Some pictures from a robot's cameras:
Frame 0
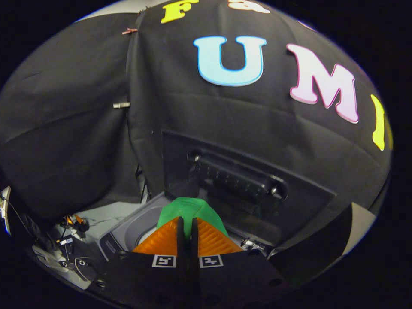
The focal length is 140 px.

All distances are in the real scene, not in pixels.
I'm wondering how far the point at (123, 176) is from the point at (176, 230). 1.028 m
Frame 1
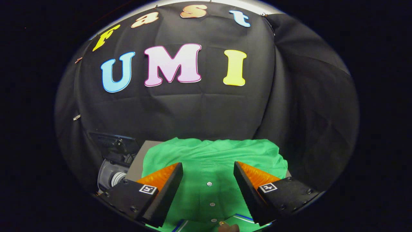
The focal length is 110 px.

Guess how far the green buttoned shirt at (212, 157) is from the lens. 0.204 m
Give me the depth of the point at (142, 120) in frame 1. 0.640 m
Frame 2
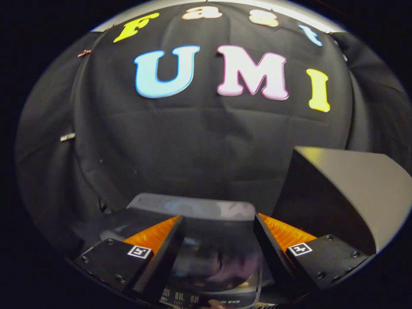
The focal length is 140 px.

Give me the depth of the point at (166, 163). 0.671 m
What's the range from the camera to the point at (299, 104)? 0.553 m
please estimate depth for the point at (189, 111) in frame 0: 0.640 m
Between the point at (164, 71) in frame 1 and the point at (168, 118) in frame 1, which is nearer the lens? the point at (164, 71) in frame 1
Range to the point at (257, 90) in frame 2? 0.547 m
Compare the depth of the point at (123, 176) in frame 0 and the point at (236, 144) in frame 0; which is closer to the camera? the point at (236, 144) in frame 0
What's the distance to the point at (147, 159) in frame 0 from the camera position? 0.920 m
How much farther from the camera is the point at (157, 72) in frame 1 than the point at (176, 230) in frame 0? 0.417 m
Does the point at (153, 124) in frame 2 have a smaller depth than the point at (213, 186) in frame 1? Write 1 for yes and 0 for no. 0
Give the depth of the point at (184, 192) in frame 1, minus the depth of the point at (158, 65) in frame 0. -0.459 m
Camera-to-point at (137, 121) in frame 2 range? 0.601 m
